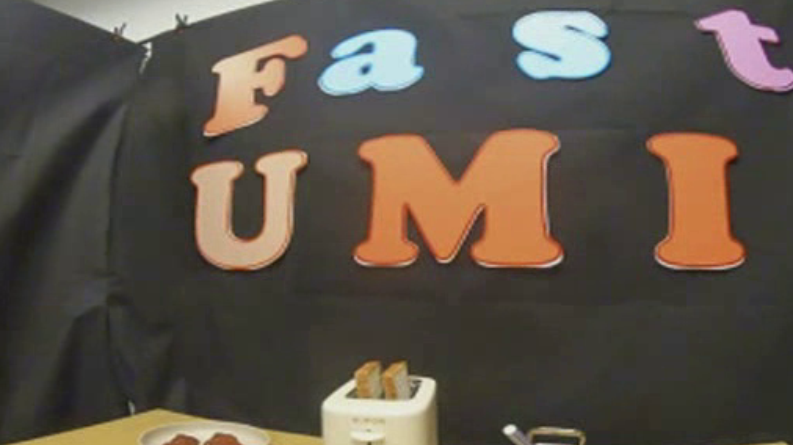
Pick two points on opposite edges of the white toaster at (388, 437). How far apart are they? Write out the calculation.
Real size ≈ 14.4 cm
Endpoints: (323, 439), (436, 436)
Size in the image = √((436 − 323)² + (439 − 436)²) = 113 px
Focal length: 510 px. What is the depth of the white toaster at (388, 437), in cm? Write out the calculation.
Depth = focal length × real size / size in the image = 510 × 14.4 / 113 = 65.0 cm
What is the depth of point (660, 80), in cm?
80.2
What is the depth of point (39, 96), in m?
0.918
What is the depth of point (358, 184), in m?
0.992
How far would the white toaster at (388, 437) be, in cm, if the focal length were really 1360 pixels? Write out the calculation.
Depth = focal length × real size / size in the image = 1360 × 14.4 / 113 = 173.3 cm
